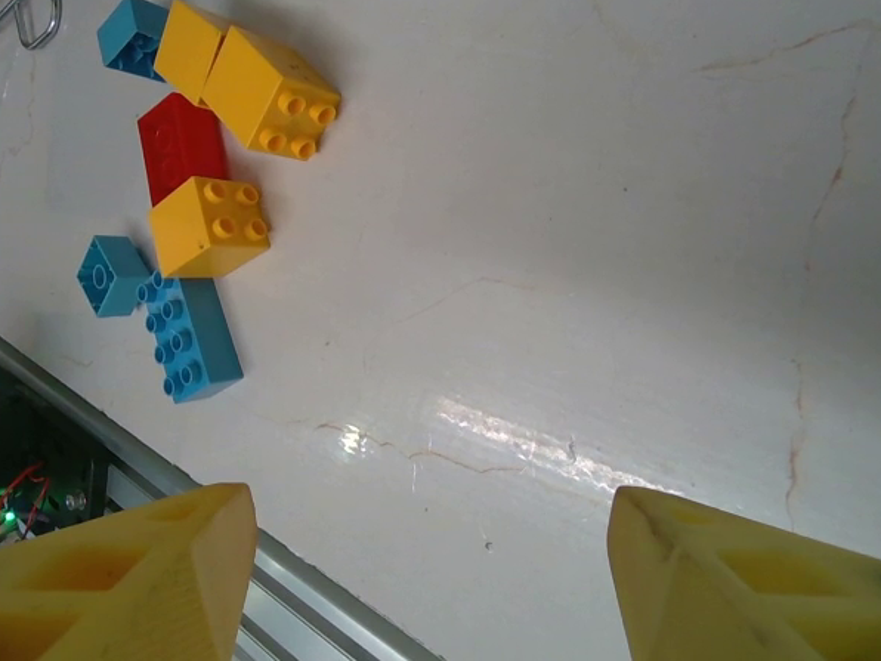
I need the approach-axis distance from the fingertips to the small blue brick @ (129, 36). 22.0 cm
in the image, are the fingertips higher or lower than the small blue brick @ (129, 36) Lower
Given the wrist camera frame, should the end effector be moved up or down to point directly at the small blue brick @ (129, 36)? Up
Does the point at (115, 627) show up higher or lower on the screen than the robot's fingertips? Lower
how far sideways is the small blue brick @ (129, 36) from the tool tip Left by 13.8 cm
